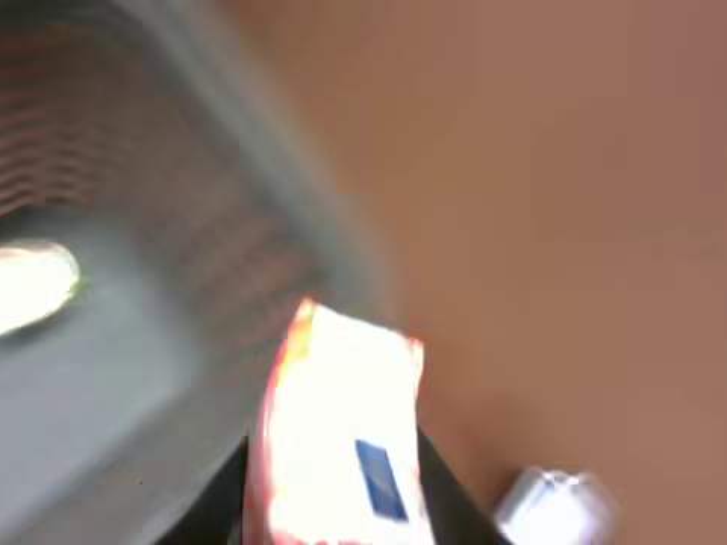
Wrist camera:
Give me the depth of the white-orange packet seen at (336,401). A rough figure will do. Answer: ~68 mm
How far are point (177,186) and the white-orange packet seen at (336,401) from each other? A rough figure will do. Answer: ~557 mm
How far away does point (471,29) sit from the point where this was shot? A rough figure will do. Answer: ~506 mm
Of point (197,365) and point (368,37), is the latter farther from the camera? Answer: yep
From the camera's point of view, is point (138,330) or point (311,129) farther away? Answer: point (311,129)
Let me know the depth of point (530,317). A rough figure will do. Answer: ~665 mm
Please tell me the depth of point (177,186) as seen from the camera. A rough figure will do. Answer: ~568 mm
